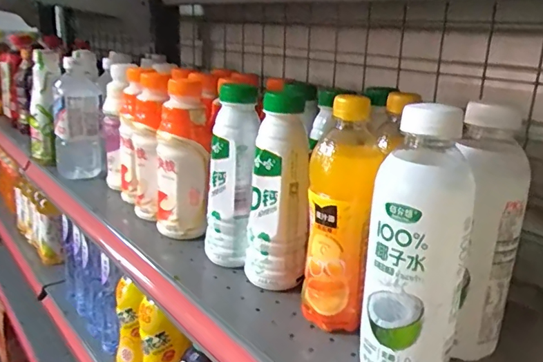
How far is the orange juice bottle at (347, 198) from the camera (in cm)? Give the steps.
Edges: (357, 94), (320, 328)
True size ≈ 20.9 cm
Apparent size = √((357 − 320)² + (328 − 94)²) = 237 px
Focal length ≈ 480 px
Depth = focal length × true size ÷ apparent size = 480 × 20.9 ÷ 237 = 42.3 cm
